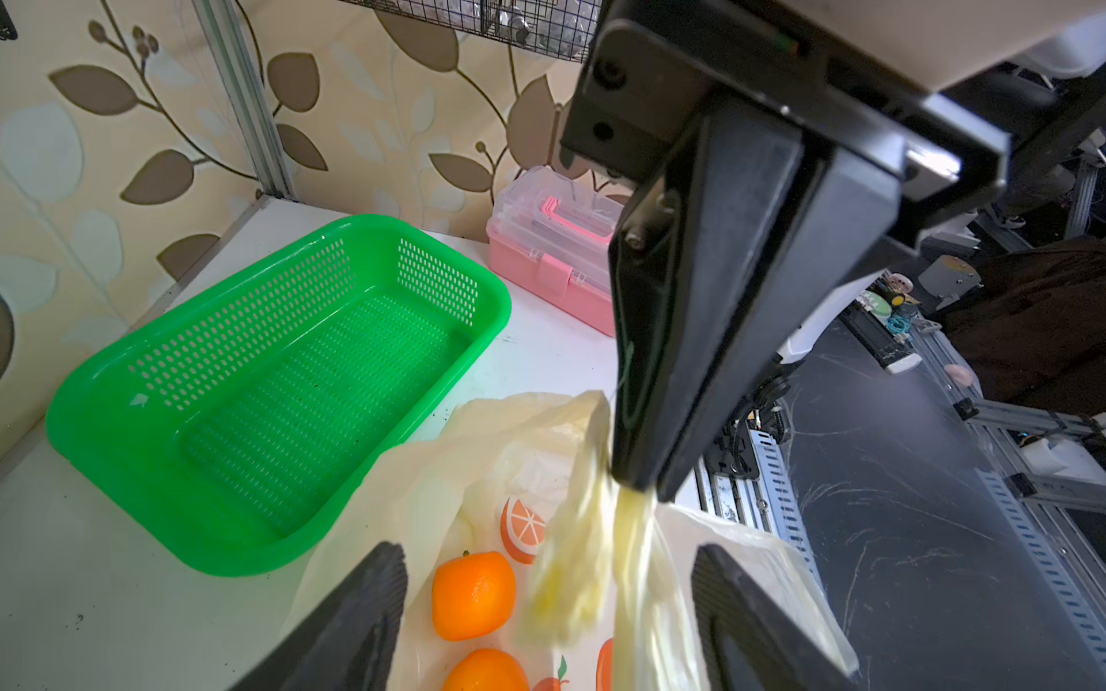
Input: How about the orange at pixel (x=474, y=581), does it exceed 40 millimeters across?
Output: yes
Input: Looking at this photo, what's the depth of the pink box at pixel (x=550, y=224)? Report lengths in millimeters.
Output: 558
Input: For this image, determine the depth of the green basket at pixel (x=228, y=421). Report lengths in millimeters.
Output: 421
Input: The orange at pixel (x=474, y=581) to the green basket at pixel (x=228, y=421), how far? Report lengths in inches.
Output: 12.7
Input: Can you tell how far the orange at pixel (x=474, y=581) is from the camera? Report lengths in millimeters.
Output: 331
